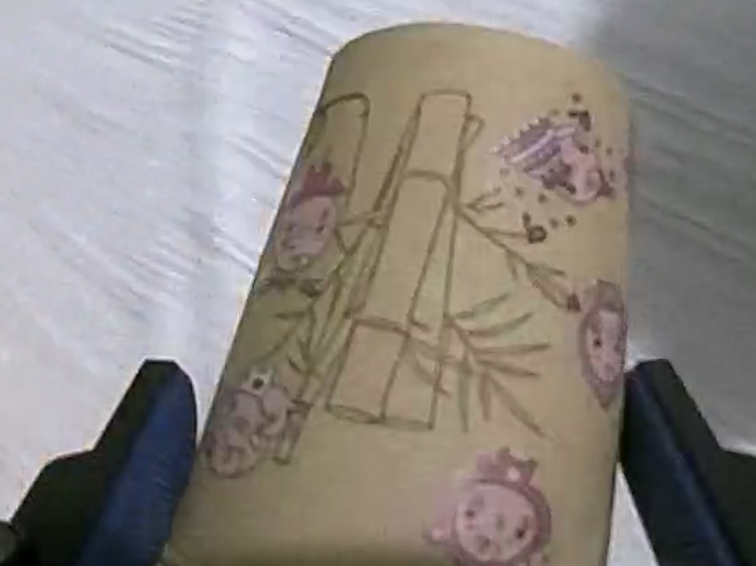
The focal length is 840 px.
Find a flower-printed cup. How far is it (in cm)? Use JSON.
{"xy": [407, 452], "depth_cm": 8.5}
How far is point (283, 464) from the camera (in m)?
0.09
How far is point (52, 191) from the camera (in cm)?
29.8
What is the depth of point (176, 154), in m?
0.28
